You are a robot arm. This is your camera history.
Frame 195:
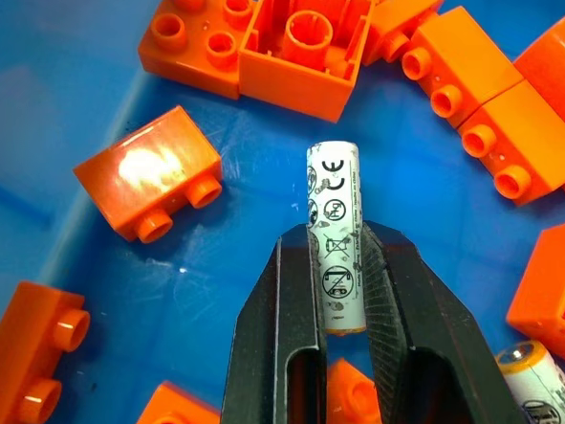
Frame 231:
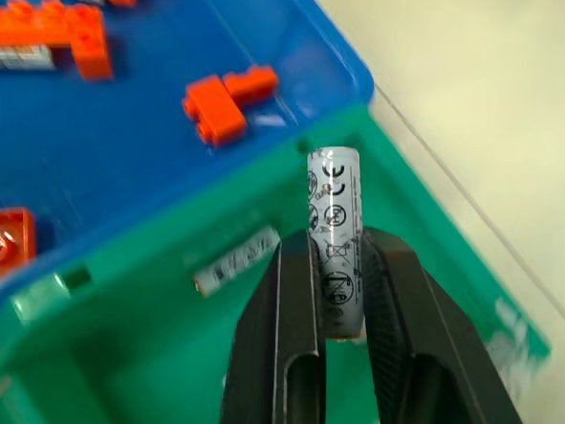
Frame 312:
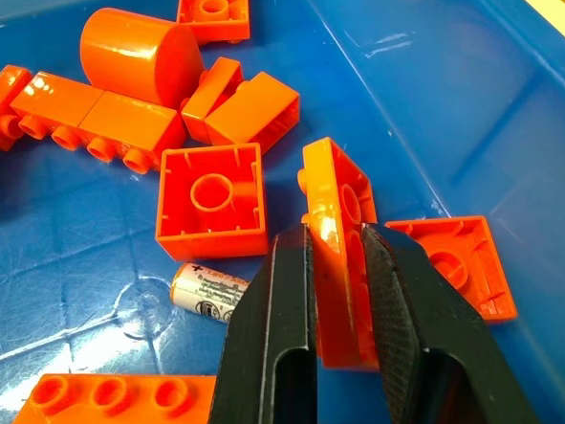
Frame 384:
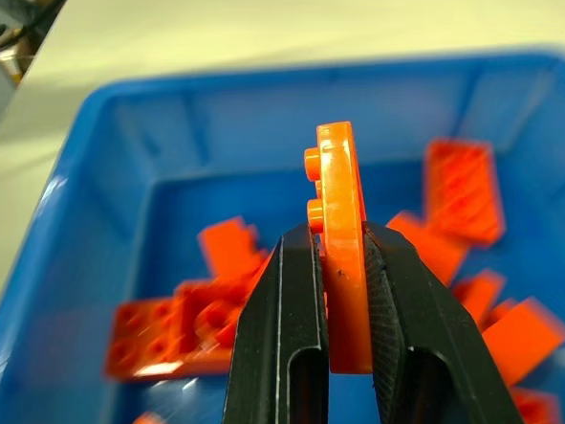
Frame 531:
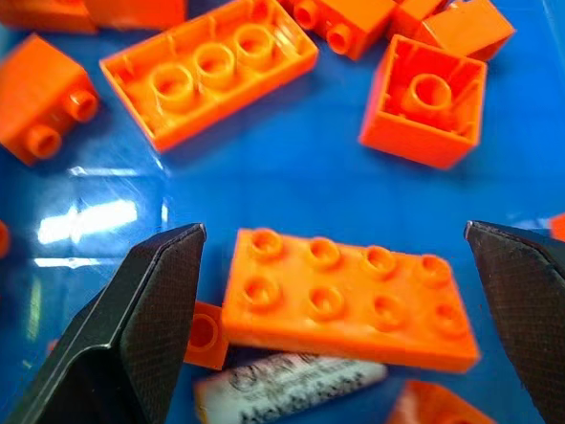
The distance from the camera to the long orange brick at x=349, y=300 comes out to 0.09 m.
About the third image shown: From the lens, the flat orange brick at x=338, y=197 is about 0.10 m away.
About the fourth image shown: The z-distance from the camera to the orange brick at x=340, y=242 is 0.08 m.
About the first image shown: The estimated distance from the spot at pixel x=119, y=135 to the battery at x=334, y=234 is 0.07 m.
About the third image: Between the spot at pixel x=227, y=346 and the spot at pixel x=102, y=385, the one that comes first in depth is the spot at pixel x=227, y=346.
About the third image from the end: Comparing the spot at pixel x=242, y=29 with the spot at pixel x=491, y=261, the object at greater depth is the spot at pixel x=242, y=29.
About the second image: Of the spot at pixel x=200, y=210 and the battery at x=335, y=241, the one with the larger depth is the spot at pixel x=200, y=210.
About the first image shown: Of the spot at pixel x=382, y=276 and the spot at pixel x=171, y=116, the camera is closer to the spot at pixel x=382, y=276.
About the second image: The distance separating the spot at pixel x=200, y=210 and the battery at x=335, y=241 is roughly 0.06 m.
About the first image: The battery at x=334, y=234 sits 0.10 m from the camera.
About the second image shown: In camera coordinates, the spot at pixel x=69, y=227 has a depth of 0.17 m.
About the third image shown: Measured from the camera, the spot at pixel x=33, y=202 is 0.14 m away.
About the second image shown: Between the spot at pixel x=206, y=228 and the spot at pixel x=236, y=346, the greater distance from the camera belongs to the spot at pixel x=206, y=228.
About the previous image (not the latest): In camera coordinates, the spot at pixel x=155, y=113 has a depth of 0.18 m.
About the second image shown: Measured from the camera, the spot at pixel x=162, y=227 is 0.13 m away.
